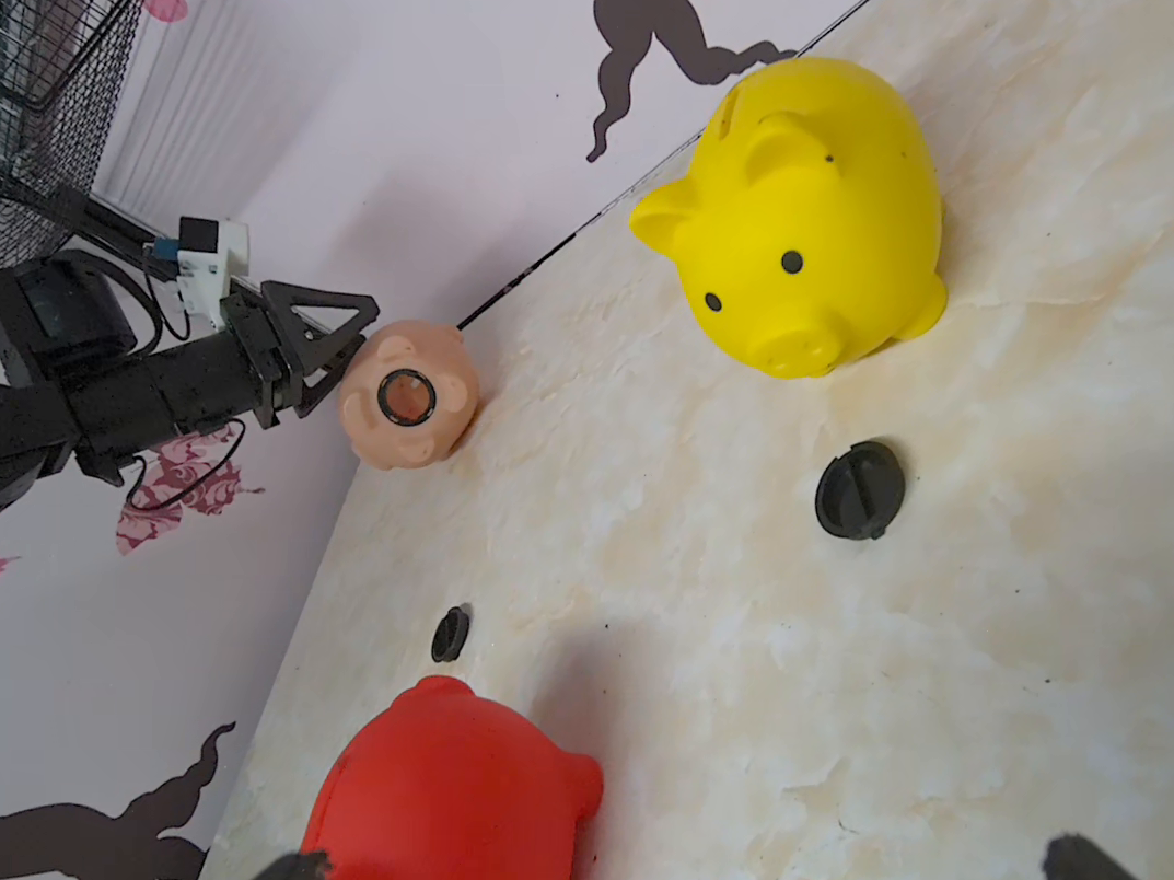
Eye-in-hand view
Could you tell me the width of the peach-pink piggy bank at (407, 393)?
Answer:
10.8 cm
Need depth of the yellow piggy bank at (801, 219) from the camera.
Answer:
24.7 cm
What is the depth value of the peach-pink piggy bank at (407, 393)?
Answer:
60.7 cm
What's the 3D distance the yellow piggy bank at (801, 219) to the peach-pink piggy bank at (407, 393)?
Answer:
44.9 cm
